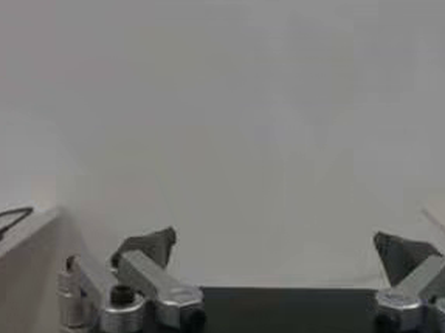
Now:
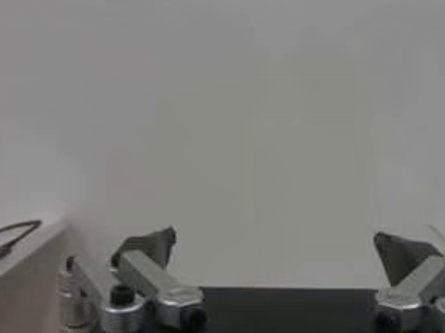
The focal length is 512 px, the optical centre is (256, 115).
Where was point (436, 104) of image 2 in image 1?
[430, 90]
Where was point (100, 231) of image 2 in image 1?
[96, 224]
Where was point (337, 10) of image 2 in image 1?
out of view
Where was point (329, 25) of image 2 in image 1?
[323, 10]
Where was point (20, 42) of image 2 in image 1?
[11, 27]
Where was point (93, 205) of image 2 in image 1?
[86, 191]
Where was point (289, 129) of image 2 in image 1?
[282, 115]
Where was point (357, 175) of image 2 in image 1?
[350, 162]
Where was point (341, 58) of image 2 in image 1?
[335, 43]
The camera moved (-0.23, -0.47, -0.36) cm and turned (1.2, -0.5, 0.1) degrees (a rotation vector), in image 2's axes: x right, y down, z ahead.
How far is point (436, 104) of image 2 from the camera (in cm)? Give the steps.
Match in image 1: (430, 90)
Lens distortion: small
Without the rotation = (430, 90) rotated by (-1.2, 0.5, -0.1) degrees = (435, 100)
Shift in y = 100 − 104 = -4 px, too small to triangulate
Estimated depth ≈ 66.5 cm
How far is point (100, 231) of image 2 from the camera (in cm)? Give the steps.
Match in image 1: (96, 224)
Lens distortion: small
Without the rotation = (96, 224) rotated by (-1.2, 0.5, -0.1) degrees = (100, 235)
Shift in y = 235 − 231 = 4 px, too small to triangulate
Estimated depth ≈ 71.1 cm
